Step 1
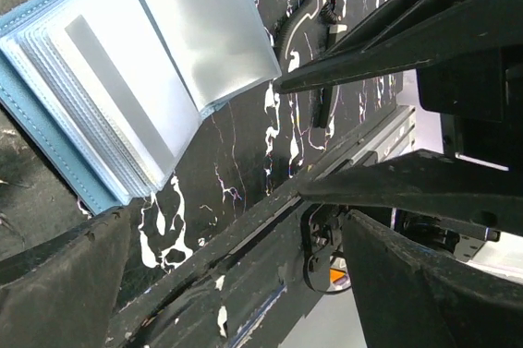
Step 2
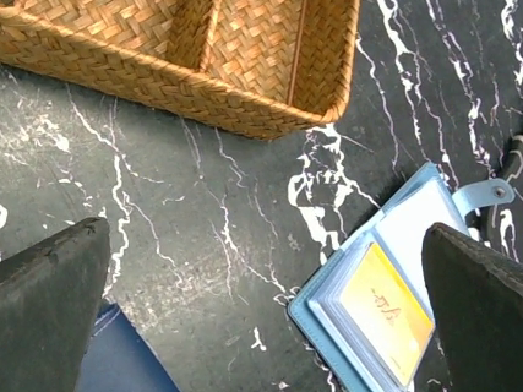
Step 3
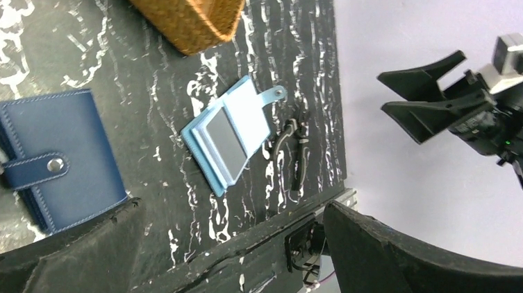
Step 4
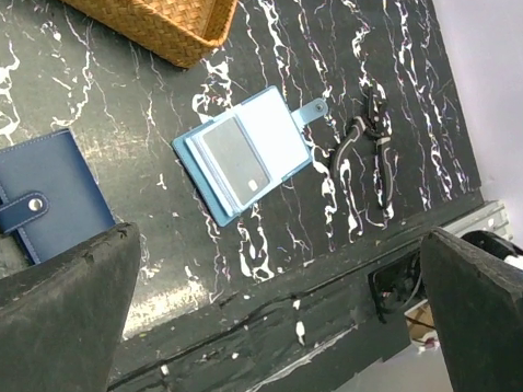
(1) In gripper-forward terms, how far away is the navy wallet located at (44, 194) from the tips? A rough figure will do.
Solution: 15 cm.
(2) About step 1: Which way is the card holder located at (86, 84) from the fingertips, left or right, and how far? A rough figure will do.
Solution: 6 cm to the left.
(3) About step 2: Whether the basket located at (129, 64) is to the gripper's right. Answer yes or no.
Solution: No.
